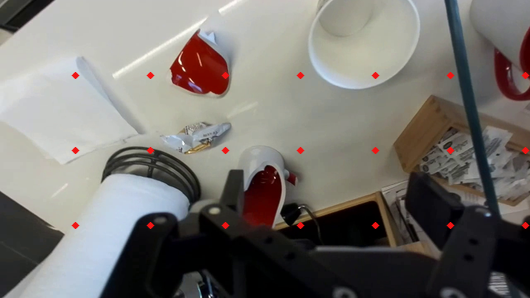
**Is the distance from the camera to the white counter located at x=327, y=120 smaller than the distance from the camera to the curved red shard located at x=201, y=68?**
no

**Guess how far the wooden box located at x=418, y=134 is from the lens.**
40 centimeters

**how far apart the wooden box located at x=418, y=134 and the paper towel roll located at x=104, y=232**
42 centimeters

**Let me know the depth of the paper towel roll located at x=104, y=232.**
38 centimeters

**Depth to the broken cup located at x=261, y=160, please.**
44 centimeters

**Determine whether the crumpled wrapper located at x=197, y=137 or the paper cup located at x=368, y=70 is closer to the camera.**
the paper cup

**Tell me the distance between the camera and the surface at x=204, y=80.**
38 centimeters

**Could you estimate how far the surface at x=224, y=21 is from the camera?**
36 centimeters

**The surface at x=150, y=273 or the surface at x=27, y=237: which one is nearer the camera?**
the surface at x=150, y=273

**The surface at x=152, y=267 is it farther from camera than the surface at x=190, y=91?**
no

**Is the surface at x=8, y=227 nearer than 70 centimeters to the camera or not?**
no

